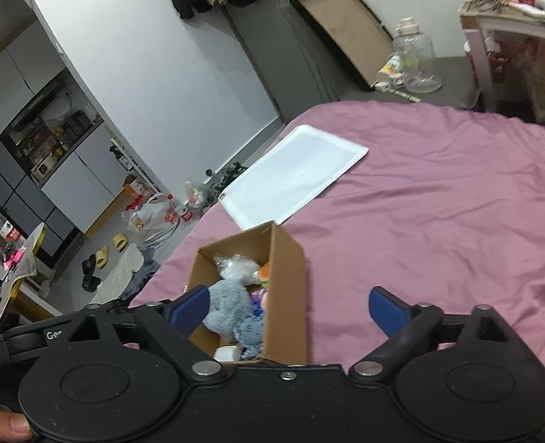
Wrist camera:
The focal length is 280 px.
From this vantage point, how far off is the point at column 380, row 150? A rough figure will do. Don't use digits.
fifty-two centimetres

From this vantage point, how far off is the point at column 262, row 278? A rough figure will do. Don't use digits.
forty-one centimetres

From this vantage point, how far off is the point at column 137, row 88? A rough figure will do. Don't use digits.
one hundred twenty-three centimetres

From this vantage point, how far off is the point at column 106, row 276? A rough figure will do. Don't use digits.
one hundred sixty-eight centimetres

From this vantage point, how far off is the point at column 225, row 312? A rough figure will do. Don't use digits.
thirty-seven centimetres

From this vantage point, how far off is the point at column 108, row 69? A rough figure will do. Don't use digits.
one hundred nine centimetres

How far does the point at column 436, row 325 lie from the point of view of this shot? A rough figure will do. Don't use digits.
seven centimetres

Measure how far the point at column 262, row 278 and the point at column 106, row 276 are from each other. A rough figure will do. Don't use digits.
one hundred seventy-six centimetres

